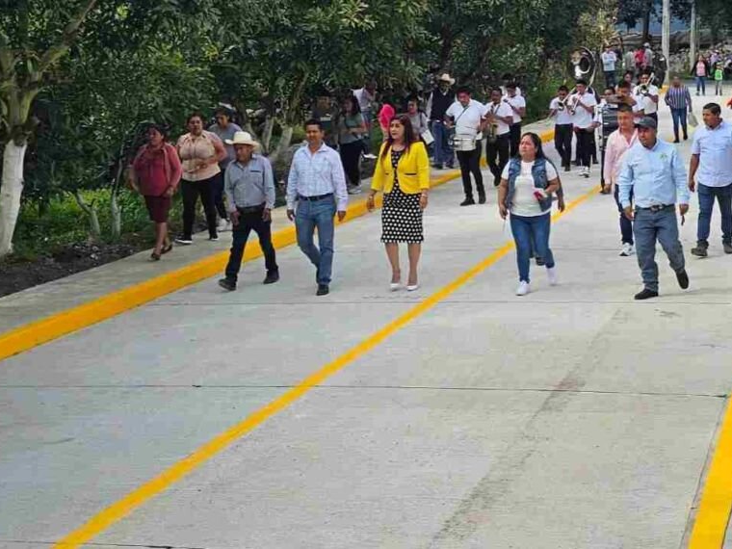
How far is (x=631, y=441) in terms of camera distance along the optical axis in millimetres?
9153

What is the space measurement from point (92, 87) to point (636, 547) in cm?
1257

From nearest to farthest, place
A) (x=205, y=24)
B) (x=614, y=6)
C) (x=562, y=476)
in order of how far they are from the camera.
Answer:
(x=562, y=476), (x=205, y=24), (x=614, y=6)

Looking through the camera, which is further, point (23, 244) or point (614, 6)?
point (614, 6)

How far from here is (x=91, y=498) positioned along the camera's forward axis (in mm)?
8363

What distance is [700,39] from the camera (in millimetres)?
72621

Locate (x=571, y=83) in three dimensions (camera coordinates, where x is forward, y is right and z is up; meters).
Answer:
(49.69, 6.34, 5.90)

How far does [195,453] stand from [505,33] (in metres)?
24.1

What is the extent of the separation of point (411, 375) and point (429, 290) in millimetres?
4111

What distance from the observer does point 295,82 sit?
2613 centimetres

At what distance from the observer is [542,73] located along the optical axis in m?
41.9

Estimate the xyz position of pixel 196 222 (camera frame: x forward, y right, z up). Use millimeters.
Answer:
(21618, -2282, 709)

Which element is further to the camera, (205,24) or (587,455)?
(205,24)

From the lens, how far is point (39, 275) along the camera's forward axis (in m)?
17.1

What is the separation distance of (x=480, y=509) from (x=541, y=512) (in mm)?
308

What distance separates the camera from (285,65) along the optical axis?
955 inches

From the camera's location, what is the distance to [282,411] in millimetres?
10310

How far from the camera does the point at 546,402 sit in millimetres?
10261

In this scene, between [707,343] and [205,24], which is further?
[205,24]

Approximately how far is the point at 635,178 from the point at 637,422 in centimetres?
543

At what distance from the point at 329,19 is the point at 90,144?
18.7ft

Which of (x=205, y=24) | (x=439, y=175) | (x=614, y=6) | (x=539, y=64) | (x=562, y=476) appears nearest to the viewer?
(x=562, y=476)

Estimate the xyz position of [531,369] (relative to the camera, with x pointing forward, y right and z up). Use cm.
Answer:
(1135, 116, -67)
